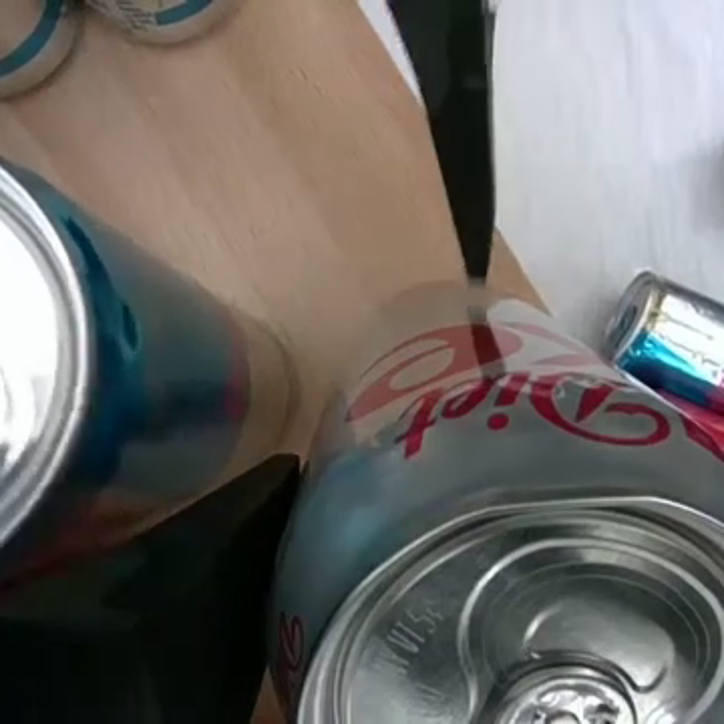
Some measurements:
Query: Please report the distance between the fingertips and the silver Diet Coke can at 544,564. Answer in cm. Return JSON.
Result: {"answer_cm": 4.5}
